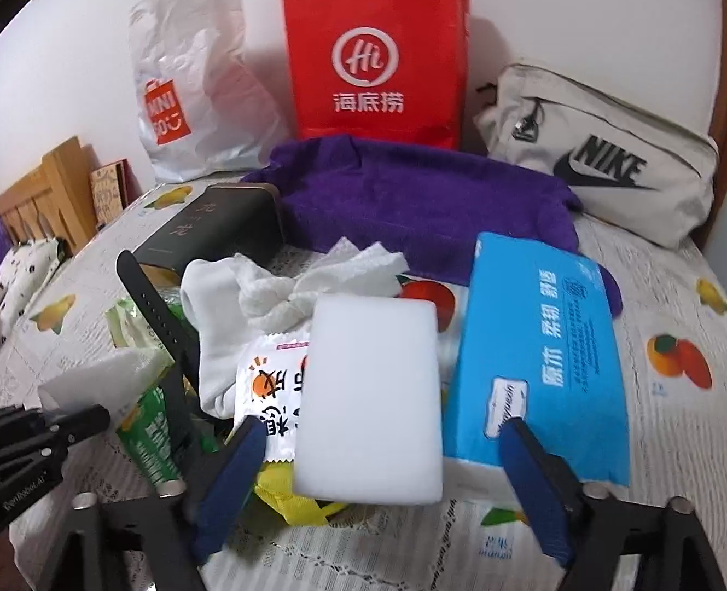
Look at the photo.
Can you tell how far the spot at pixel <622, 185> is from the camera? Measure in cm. 30.0 centimeters
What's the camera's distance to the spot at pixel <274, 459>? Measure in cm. 11.8 centimeters
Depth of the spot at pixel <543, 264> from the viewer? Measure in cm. 18.0 centimeters
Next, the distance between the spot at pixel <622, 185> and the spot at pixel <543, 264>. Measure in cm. 26.1 centimeters
